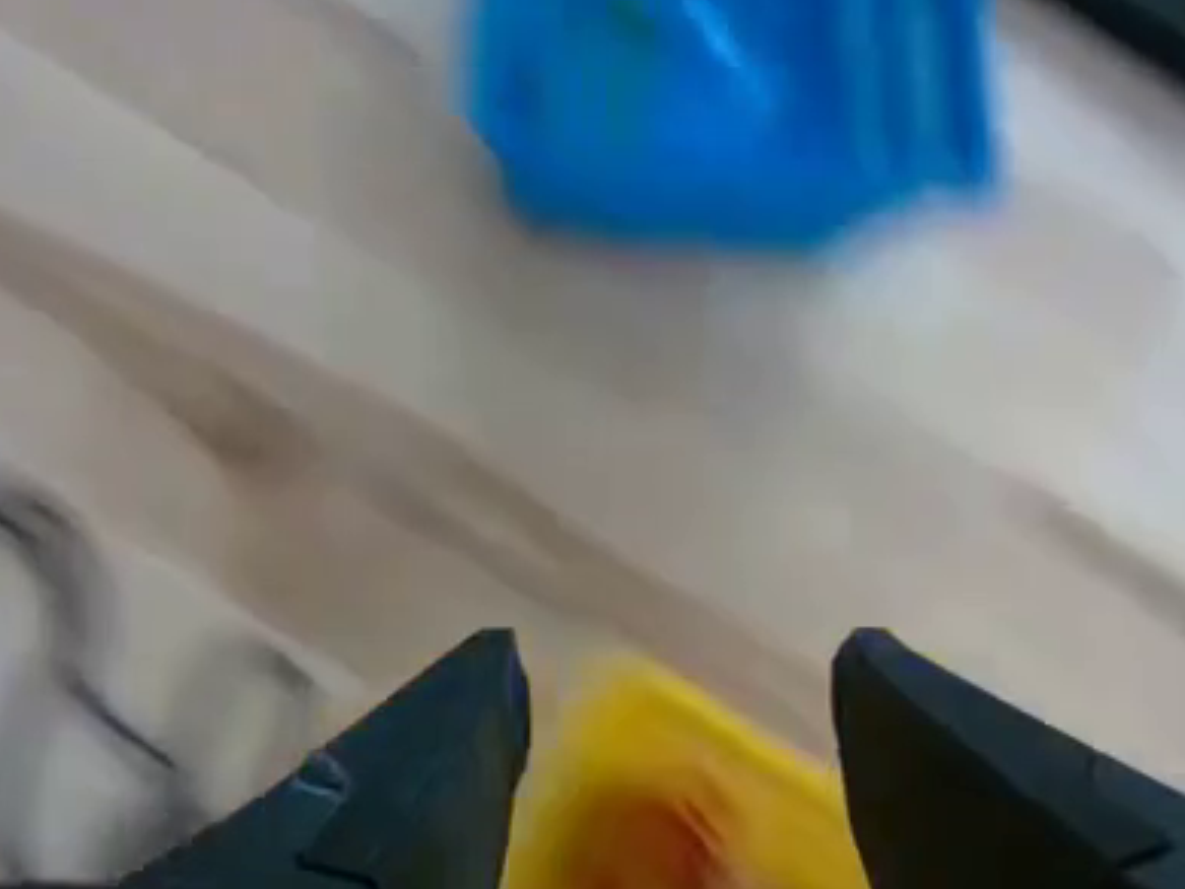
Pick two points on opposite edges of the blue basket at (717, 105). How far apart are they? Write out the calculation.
Physical size: about 11.2 cm
Opposite edges: (470, 109), (988, 109)
Apparent size = 988 - 470 = 518 px
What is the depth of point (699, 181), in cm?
20.8
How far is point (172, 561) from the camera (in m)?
0.22
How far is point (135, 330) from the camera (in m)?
0.23
